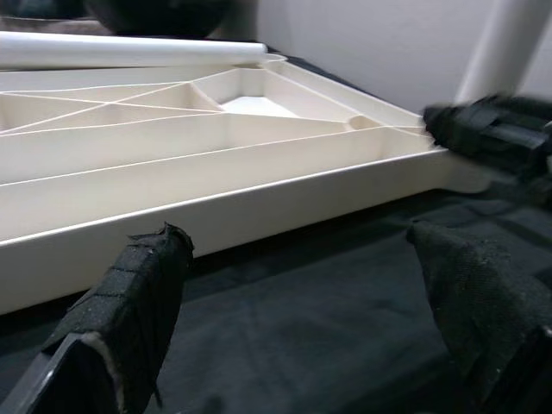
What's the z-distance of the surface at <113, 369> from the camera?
The depth is 6.2 centimeters.
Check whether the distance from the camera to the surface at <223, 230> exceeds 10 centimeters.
Yes
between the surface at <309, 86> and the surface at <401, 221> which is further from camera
The surface at <309, 86> lies farther out.
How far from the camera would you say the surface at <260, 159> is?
Around 21.9 centimeters.
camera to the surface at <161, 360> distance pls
The depth is 7.9 centimeters.
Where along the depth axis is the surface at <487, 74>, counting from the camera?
24.9 centimeters from the camera.
